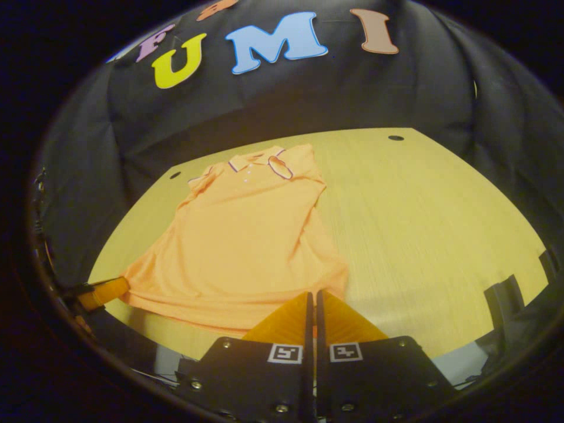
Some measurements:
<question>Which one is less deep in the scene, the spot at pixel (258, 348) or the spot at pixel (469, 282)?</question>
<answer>the spot at pixel (258, 348)</answer>
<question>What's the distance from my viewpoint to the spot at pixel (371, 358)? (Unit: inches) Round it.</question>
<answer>2 inches</answer>
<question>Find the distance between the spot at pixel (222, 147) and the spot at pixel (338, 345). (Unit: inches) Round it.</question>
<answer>33 inches</answer>
